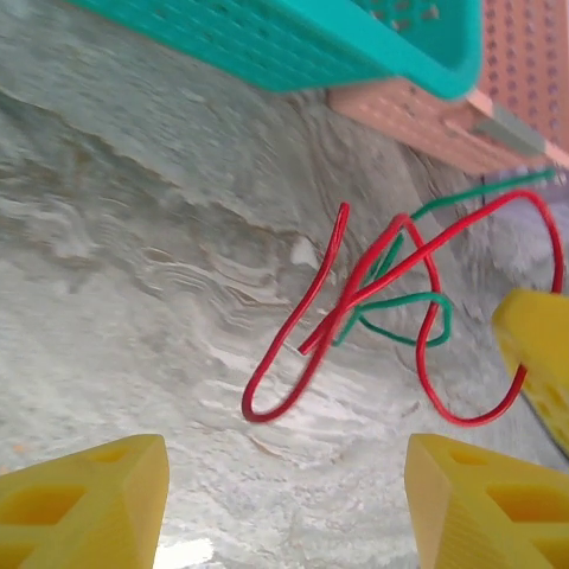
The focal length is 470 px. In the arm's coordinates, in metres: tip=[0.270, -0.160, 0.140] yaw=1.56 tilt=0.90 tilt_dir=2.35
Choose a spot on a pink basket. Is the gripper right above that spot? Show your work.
Pink basket: pixel (517, 121)
Spot straight below the gripper: (78, 404)
Error right in the image ~ 0.226 m
Error up in the image ~ 0.164 m
Image right, in the arm's axes = (cos(yaw), sin(yaw)) = (cos(1.56), sin(1.56)) = (0.011, 1.000)
Image up, in the arm's axes = (-sin(yaw), cos(yaw)) = (-1.000, 0.011)
Move = error right * image right + error up * image up = 0.226 * (0.011, 1.000) + 0.164 * (-1.000, 0.011) = (-0.162, 0.228) m
New position = tip + move = (0.270, -0.160) + (-0.162, 0.228) = (0.108, 0.068) m
Distance to move = sqrt((-0.162)**2 + 0.228**2) = 0.280 m
Lined up (within 0.02 m)? 0.280 >= 0.02, so no
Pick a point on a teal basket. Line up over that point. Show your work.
Teal basket: pixel (280, 44)
Spot straight below the gripper: (78, 404)
Error right in the image ~ 0.050 m
Error up in the image ~ 0.148 m
Image right, in the arm's axes = (cos(yaw), sin(yaw)) = (cos(1.56), sin(1.56)) = (0.011, 1.000)
Image up, in the arm's axes = (-sin(yaw), cos(yaw)) = (-1.000, 0.011)
Move = error right * image right + error up * image up = 0.050 * (0.011, 1.000) + 0.148 * (-1.000, 0.011) = (-0.147, 0.052) m
New position = tip + move = (0.270, -0.160) + (-0.147, 0.052) = (0.123, -0.108) m
Distance to move = sqrt((-0.147)**2 + 0.052**2) = 0.156 m
Already lined up (within 0.02 m)? 0.156 >= 0.02, so no
